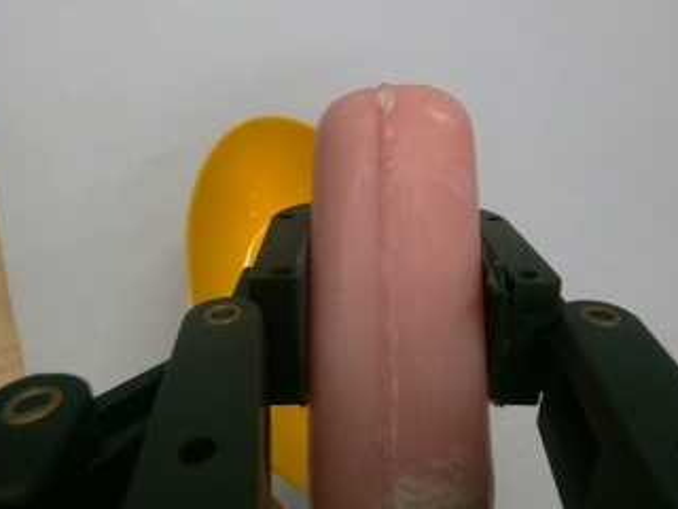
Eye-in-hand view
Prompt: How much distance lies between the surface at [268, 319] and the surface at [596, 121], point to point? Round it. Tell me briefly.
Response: Straight line: 24 cm.

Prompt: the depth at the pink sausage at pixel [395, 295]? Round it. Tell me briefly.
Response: Somewhere near 7 cm.

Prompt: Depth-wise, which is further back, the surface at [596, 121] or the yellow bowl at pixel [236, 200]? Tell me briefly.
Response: That would be the surface at [596, 121].

